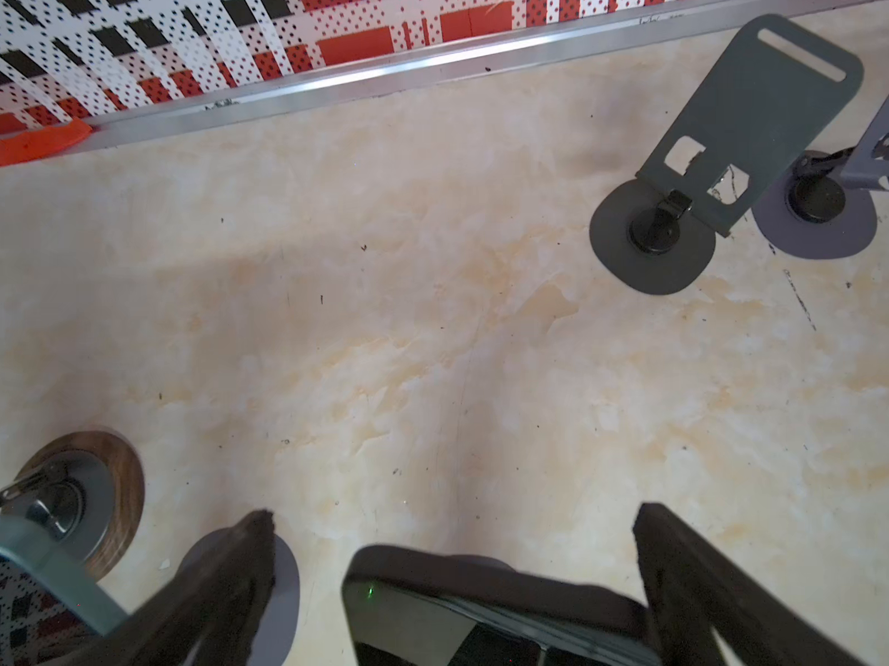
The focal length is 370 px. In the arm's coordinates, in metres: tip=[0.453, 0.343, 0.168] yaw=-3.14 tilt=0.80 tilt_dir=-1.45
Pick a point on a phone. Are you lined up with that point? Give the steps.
Phone: pixel (470, 605)
Going straight down, the gripper lands at: (452, 538)
Error right in the image ≈ 0.005 m
Error up in the image ≈ -0.009 m
Image right, in the arm's axes = (cos(yaw), sin(yaw)) = (cos(-3.14), sin(-3.14)) = (-1.000, -0.002)
Image up, in the arm's axes = (-sin(yaw), cos(yaw)) = (0.002, -1.000)
Move = error right · image right + error up · image up = 0.005 · (-1.000, -0.002) + (-0.009) · (0.002, -1.000) = (-0.005, 0.009) m
Target = tip + move = (0.453, 0.343) + (-0.005, 0.009) = (0.448, 0.352) m
Distance to move = √((-0.005)² + 0.009²) = 0.010 m
Lined up (within 0.02 m)? 0.010 < 0.02, so yes
